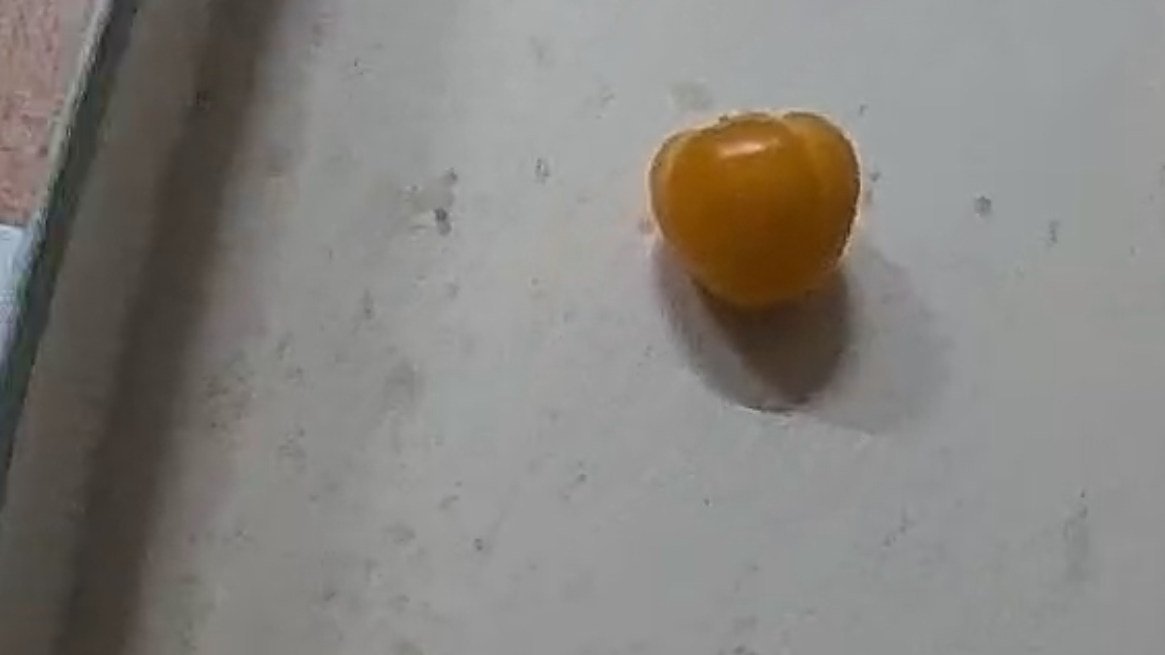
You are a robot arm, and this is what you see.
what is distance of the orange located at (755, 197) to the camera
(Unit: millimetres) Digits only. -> 126
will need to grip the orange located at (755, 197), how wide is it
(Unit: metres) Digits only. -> 0.022
